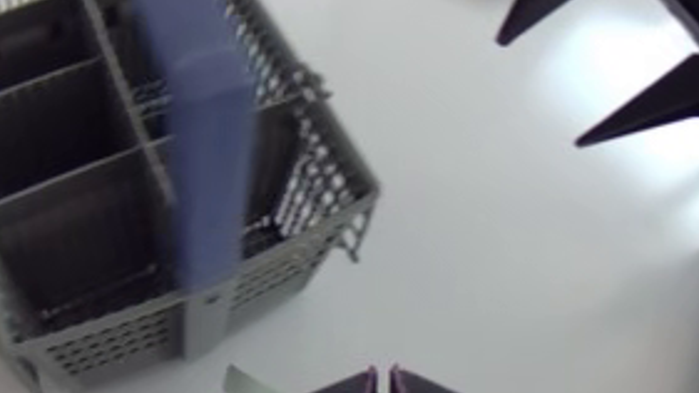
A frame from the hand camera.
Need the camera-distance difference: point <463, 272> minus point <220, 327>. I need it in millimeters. ~107 mm
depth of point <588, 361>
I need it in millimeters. ~344 mm
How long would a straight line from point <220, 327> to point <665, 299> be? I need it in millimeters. ~343 mm
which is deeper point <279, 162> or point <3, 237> point <279, 162>
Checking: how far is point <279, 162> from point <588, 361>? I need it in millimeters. ~244 mm
